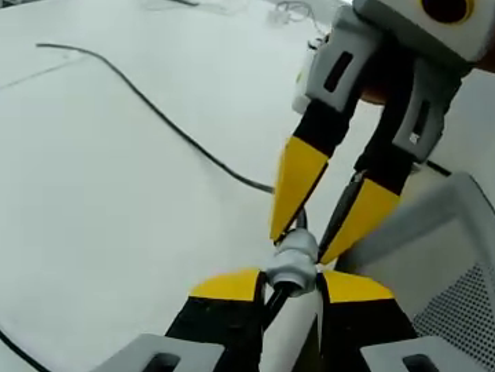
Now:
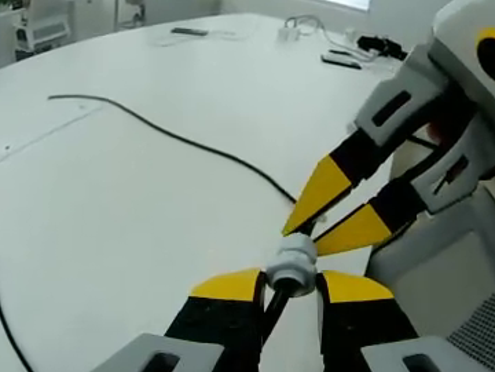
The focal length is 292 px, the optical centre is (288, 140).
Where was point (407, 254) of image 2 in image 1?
[385, 238]
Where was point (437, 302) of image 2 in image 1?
[415, 288]
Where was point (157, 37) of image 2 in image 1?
[148, 1]
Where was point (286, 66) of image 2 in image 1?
[273, 47]
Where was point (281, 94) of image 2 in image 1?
[266, 71]
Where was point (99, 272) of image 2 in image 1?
[62, 223]
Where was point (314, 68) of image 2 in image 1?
[299, 54]
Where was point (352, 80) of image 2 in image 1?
hidden
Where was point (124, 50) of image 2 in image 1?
[113, 9]
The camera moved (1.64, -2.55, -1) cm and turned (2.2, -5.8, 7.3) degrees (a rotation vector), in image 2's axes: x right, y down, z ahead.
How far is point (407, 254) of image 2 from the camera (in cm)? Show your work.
In image 1: (385, 238)
Lens distortion: too large to triangulate
Estimated depth ≈ 29.8 cm
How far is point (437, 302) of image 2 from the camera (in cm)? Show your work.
In image 1: (415, 288)
Lens distortion: too large to triangulate
Estimated depth ≈ 22.8 cm
